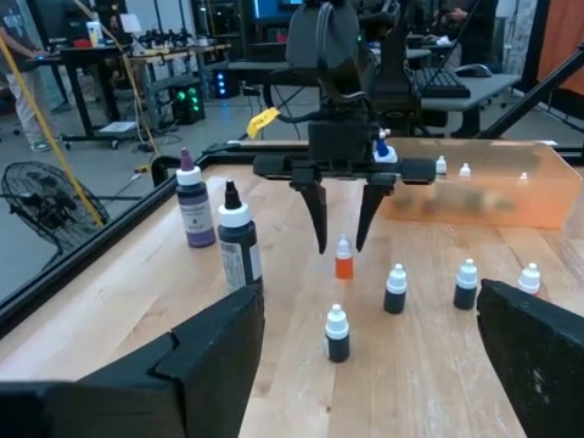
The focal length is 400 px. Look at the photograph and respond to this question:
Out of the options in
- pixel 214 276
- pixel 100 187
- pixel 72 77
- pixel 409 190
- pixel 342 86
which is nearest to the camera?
pixel 342 86

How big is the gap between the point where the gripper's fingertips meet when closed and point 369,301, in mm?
281

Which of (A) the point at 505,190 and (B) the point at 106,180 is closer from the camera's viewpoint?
(A) the point at 505,190

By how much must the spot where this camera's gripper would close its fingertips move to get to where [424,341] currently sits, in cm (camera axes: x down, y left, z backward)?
(8.3, -9.1, -21.4)

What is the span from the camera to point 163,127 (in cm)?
426.5

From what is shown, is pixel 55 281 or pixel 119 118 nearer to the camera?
pixel 55 281

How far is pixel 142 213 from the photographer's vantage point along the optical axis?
596 mm

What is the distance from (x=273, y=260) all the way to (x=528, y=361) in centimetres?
39.2

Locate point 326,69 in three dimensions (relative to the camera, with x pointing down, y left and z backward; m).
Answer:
(-0.121, -0.029, -0.319)

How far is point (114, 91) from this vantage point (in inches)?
155.06

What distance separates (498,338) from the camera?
0.09 m

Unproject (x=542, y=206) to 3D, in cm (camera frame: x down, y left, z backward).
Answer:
(-1.5, -30.0, -44.4)

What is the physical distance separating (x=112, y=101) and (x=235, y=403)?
4290 millimetres

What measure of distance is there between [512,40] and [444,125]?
3925 mm

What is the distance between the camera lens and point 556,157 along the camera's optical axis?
524 millimetres

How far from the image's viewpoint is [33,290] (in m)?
0.42

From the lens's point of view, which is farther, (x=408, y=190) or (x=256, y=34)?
(x=256, y=34)

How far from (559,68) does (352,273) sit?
528 mm

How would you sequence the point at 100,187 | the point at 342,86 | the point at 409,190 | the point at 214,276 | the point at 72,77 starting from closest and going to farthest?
1. the point at 342,86
2. the point at 214,276
3. the point at 409,190
4. the point at 100,187
5. the point at 72,77

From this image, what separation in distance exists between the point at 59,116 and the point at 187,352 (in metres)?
5.21

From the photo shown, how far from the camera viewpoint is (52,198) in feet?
6.31

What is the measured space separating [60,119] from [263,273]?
4.72m

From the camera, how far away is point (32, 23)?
3.90m

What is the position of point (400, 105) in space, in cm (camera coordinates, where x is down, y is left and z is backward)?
(-19.8, -19.1, -67.3)

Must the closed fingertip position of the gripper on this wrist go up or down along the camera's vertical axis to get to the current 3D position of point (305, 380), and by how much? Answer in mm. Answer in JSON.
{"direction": "down", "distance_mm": 102}

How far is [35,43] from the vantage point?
3.88m

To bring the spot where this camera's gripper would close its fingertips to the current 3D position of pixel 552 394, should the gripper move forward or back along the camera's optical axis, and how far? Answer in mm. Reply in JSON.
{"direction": "back", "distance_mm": 38}
